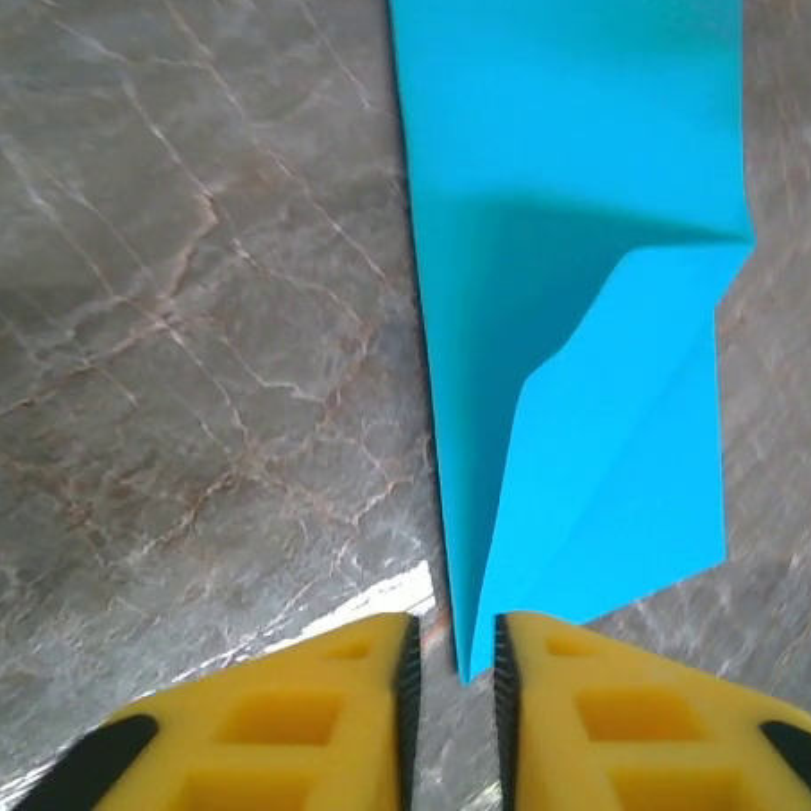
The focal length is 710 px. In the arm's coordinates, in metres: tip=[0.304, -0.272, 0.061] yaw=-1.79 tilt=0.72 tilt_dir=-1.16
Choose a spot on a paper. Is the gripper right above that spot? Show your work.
Paper: pixel (570, 81)
Going straight down, the gripper lands at: (311, 558)
Error right in the image ≈ 0.064 m
Error up in the image ≈ 0.100 m
Image right, in the arm's axes = (cos(yaw), sin(yaw)) = (cos(-1.79), sin(-1.79)) = (-0.217, -0.976)
Image up, in the arm's axes = (-sin(yaw), cos(yaw)) = (0.976, -0.217)
Move = error right × image right + error up × image up = 0.064 × (-0.217, -0.976) + 0.100 × (0.976, -0.217) = (0.084, -0.084) m
Target = tip + move = (0.304, -0.272) + (0.084, -0.084) = (0.388, -0.356) m
Length of the move = √(0.084² + (-0.084)²) = 0.119 m
Lined up (within 0.02 m)? 0.119 ≥ 0.02, so no
